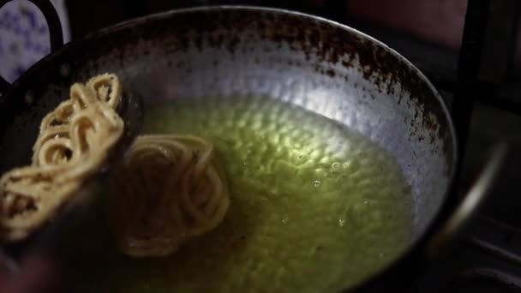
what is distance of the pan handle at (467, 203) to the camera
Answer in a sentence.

I'd estimate 25.0 in.

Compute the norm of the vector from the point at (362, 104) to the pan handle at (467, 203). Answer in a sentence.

I'd say 12.7 in.

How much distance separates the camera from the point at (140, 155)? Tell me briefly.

Around 34.4 in.

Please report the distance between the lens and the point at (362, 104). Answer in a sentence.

The camera is 37.3 in from the point at (362, 104).

